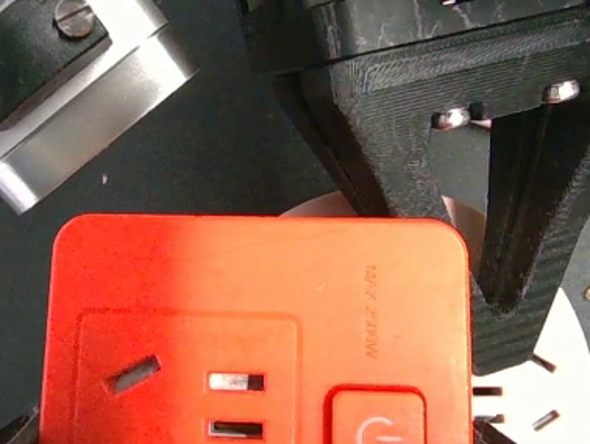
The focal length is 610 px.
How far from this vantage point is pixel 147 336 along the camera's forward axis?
8.3 centimetres

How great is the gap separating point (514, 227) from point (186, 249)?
8.2 centimetres

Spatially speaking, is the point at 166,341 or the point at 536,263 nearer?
the point at 166,341

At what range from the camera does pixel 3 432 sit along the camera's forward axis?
0.272 ft

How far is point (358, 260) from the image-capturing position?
8.5 cm

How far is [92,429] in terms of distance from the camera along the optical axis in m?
0.080

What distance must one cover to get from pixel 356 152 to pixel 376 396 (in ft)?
0.145

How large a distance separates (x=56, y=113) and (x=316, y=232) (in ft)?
0.146

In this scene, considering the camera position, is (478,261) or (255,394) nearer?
(255,394)

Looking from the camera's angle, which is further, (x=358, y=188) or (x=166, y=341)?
(x=358, y=188)

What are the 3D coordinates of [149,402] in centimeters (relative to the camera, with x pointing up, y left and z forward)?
(-2.4, 2.0, 8.1)

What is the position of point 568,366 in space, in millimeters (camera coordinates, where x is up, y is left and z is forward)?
(-35, -66, 152)

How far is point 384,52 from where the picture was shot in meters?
0.099

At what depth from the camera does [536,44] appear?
0.104 metres

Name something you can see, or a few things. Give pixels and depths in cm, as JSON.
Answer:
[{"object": "red socket cube", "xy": [263, 393], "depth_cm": 8.1}]

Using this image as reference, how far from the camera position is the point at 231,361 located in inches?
3.23

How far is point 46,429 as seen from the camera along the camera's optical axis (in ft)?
0.264
